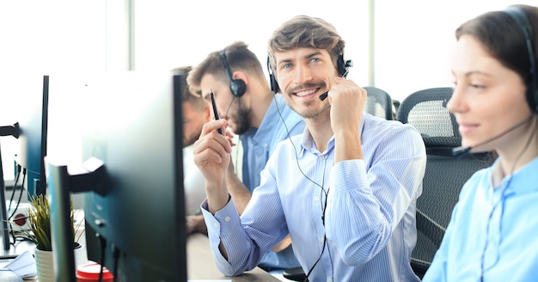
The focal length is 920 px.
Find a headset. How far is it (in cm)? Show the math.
Pixel: (339, 66)
Edge pixels: (269, 78), (352, 64)
Apparent span = √((352 − 269)² + (78 − 64)²) = 84 px
Real span ≈ 22.3 cm
Distance = focal length × real span / apparent span = 920 × 22.3 / 84 = 244.2 cm
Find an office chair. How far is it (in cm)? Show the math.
Pixel: (437, 168)
Edge pixels: (420, 277), (439, 88)
Apparent span = √((439 − 420)² + (277 − 88)²) = 190 px
Real span ≈ 50.4 cm
Distance = focal length × real span / apparent span = 920 × 50.4 / 190 = 244.0 cm
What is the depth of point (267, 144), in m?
3.016
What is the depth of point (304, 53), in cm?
237.8
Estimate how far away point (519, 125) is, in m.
1.716
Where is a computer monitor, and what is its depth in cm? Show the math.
Pixel: (33, 136)
Edge pixels: (32, 197), (34, 83)
Apparent span = √((34 − 32)² + (197 − 83)²) = 114 px
Real span ≈ 30.4 cm
Distance = focal length × real span / apparent span = 920 × 30.4 / 114 = 245.3 cm
